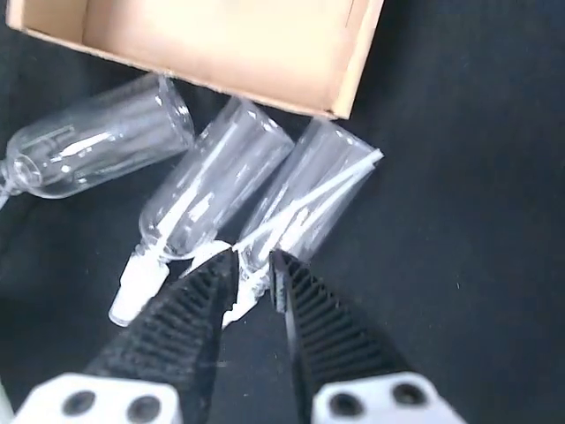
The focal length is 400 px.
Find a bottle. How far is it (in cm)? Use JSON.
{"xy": [134, 125], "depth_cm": 20.1}
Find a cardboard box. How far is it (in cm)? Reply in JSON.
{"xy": [291, 55], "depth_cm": 22.3}
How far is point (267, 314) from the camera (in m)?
0.260
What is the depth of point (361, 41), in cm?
17.5
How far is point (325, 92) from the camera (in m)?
0.226
